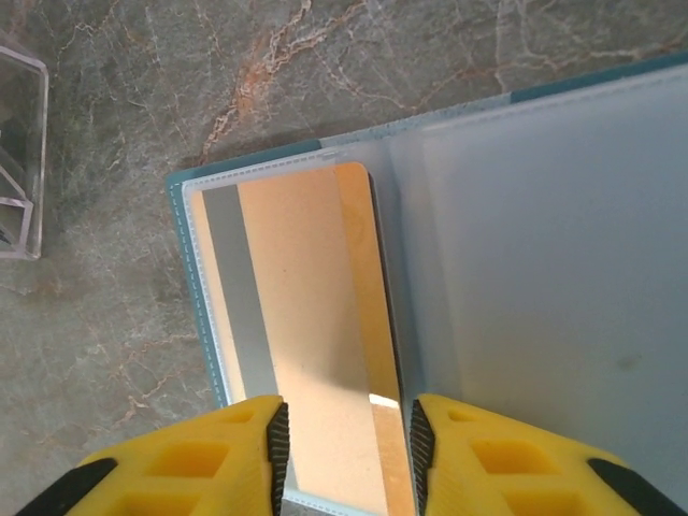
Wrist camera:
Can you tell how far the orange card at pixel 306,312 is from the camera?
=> Approximately 0.101 meters.
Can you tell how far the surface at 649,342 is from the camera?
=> Approximately 0.073 meters.
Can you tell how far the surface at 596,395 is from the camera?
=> Approximately 0.078 meters.
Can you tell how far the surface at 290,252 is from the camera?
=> Approximately 0.100 meters.
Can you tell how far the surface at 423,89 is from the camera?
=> Approximately 0.084 meters.
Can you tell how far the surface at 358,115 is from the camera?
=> Approximately 0.093 meters.
